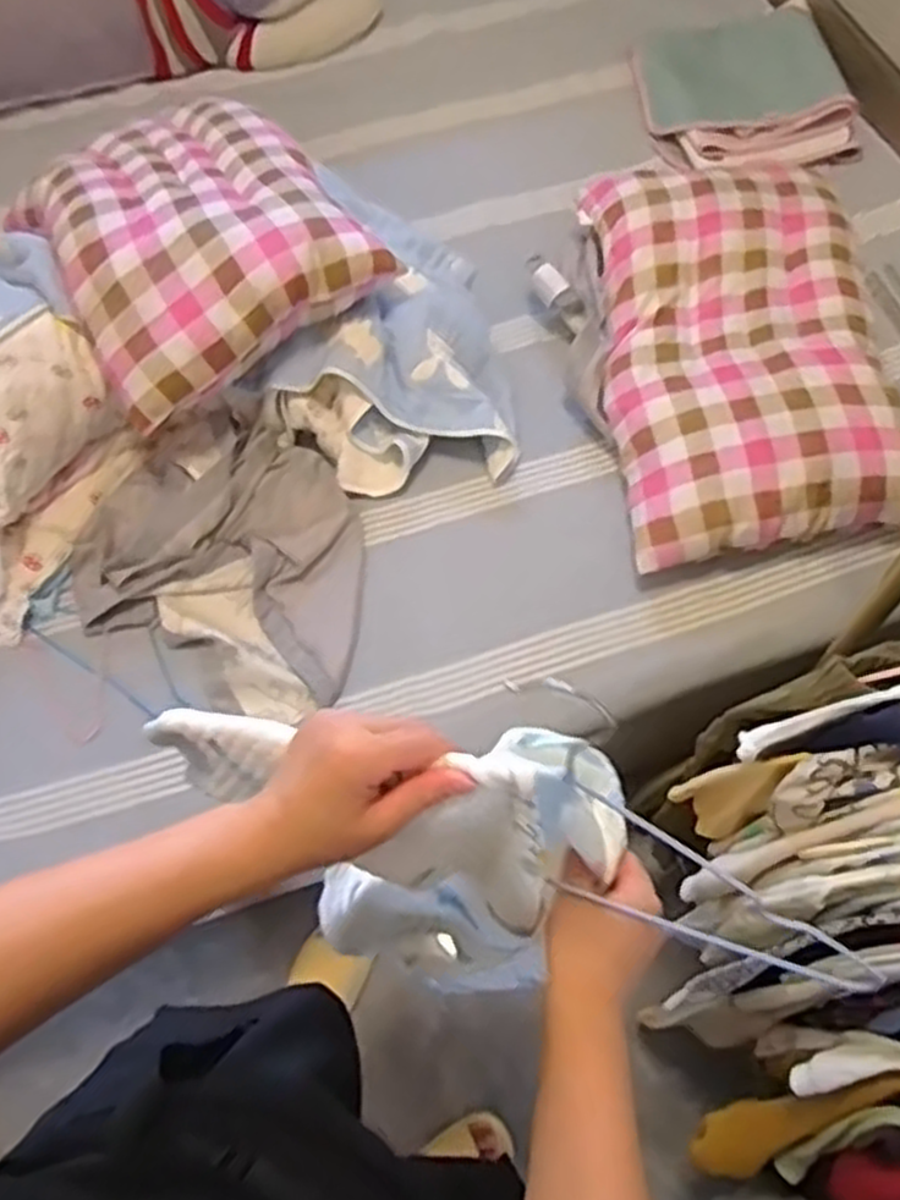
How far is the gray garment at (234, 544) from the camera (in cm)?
115.8
